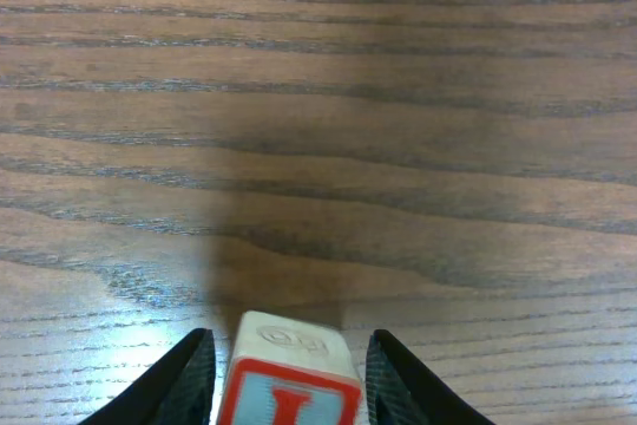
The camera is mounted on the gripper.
### left/right distance from the fingertips to the cube
Right 0.2cm

